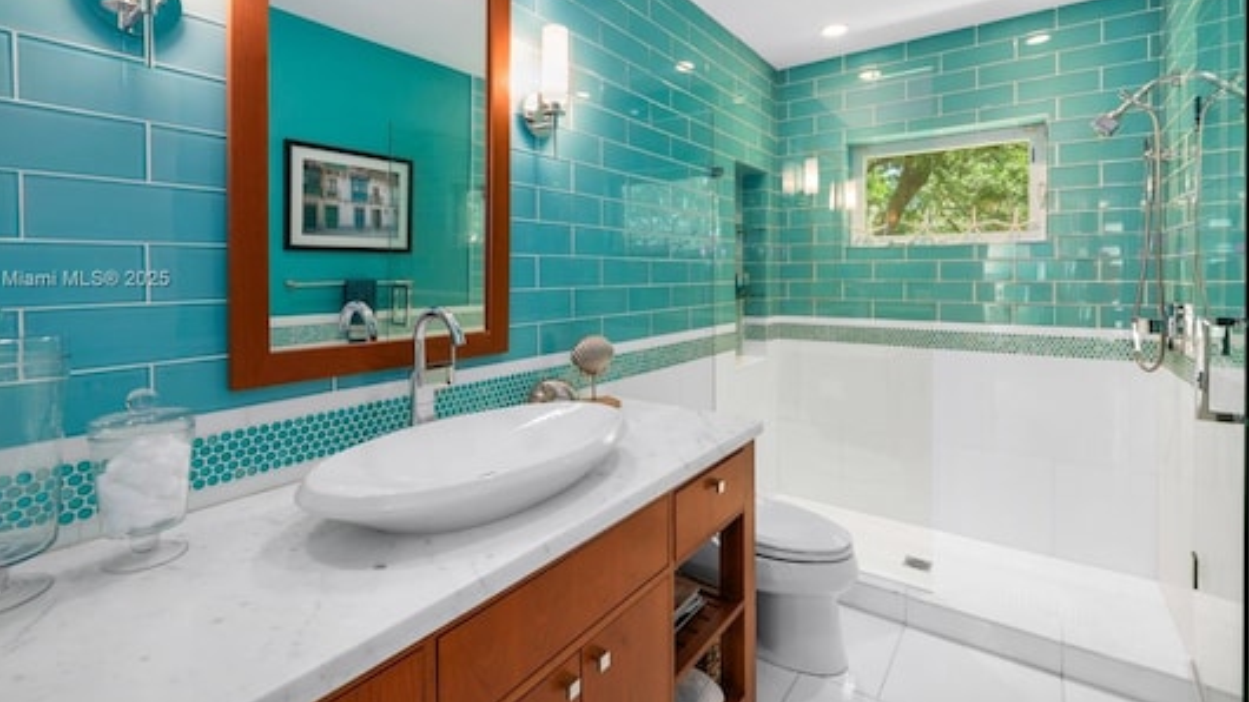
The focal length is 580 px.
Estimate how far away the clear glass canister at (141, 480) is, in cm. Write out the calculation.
Edges: (135, 389), (160, 566)
True size: about 26.5 cm
Size in the image = sqrt((160 - 135)^2 + (566 - 389)^2) = 179 px
Depth = focal length * true size / size in the image = 580 * 26.5 / 179 = 85.9 cm
